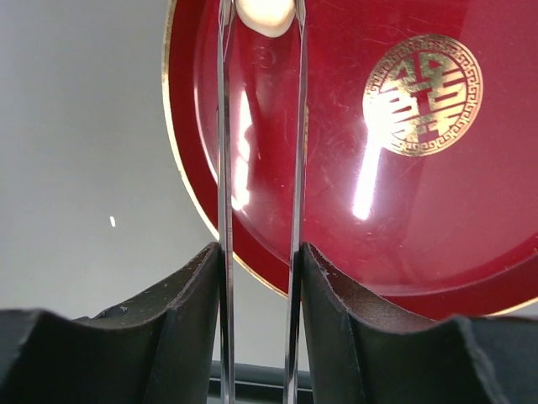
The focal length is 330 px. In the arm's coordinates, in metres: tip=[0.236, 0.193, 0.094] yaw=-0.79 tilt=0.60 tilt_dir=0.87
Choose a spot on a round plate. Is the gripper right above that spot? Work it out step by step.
Round plate: at (421, 208)
Going straight down, the gripper lands at: (269, 202)
Gap right in the image ~ 0.104 m
Gap up in the image ~ -0.002 m
Image right, in the arm's axes = (cos(yaw), sin(yaw)) = (cos(-0.79), sin(-0.79)) = (0.704, -0.710)
Image up, in the arm's axes = (-sin(yaw), cos(yaw)) = (0.710, 0.704)
Move = gap right * image right + gap up * image up = 0.104 * (0.704, -0.710) + (-0.002) * (0.710, 0.704) = (0.072, -0.075) m
New position = tip + move = (0.236, 0.193) + (0.072, -0.075) = (0.308, 0.118) m
Distance to move = sqrt(0.072**2 + (-0.075)**2) = 0.104 m
Lined up (within 0.02 m)? 0.104 >= 0.02, so no
